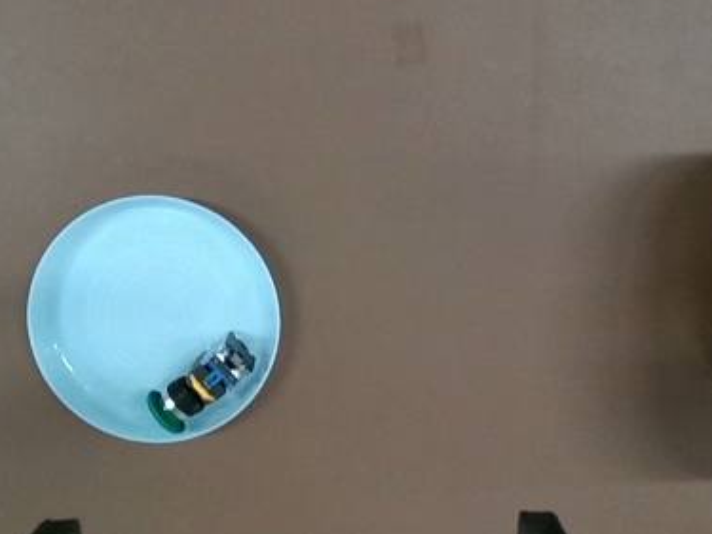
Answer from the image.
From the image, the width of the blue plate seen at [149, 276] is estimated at 0.184 m.
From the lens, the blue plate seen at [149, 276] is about 0.552 m away.
